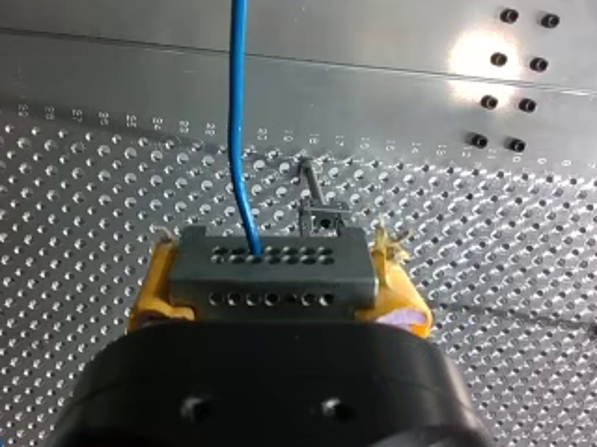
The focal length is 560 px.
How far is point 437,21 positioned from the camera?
40.8 centimetres

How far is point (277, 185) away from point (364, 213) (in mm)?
76

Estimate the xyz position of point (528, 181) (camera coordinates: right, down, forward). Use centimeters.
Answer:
(18.2, -3.3, 45.5)

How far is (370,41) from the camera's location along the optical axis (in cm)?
40.9

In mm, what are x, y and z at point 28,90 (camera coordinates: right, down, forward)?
(-198, -98, 405)

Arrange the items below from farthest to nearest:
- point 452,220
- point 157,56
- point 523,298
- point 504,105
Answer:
point 523,298
point 452,220
point 504,105
point 157,56

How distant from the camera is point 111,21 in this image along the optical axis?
392 millimetres

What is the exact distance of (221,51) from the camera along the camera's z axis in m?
0.406

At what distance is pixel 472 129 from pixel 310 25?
147mm

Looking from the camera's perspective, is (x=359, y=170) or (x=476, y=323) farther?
(x=476, y=323)

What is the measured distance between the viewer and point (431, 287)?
0.483 metres

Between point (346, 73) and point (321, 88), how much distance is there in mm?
20

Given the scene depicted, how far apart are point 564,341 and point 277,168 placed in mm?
301

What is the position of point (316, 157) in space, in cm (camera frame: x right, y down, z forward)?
(1.4, -5.2, 43.7)

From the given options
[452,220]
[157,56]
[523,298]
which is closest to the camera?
[157,56]

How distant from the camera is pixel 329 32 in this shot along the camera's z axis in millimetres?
405

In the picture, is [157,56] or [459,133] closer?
[157,56]

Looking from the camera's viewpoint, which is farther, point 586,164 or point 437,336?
point 437,336

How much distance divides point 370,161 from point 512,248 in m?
0.144

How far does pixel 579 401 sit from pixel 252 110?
40.6cm

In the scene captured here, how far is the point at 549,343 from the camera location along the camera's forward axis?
1.672ft

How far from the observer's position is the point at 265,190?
0.444 meters

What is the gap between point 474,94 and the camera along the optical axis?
0.427 m
